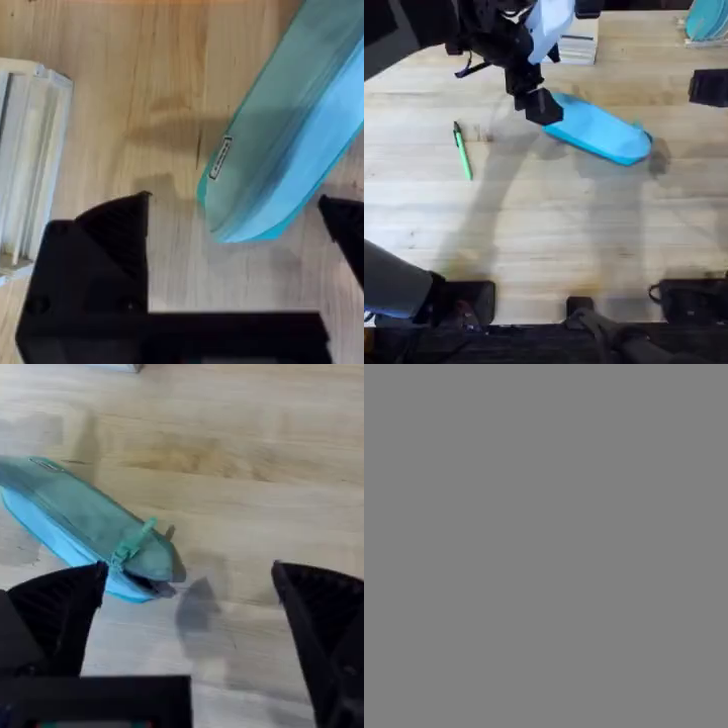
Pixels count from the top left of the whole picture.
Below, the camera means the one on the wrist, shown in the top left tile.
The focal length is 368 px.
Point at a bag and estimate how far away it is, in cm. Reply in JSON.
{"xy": [305, 132], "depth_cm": 20.7}
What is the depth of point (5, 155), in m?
0.322
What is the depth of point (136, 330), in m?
0.093
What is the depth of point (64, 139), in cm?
35.2
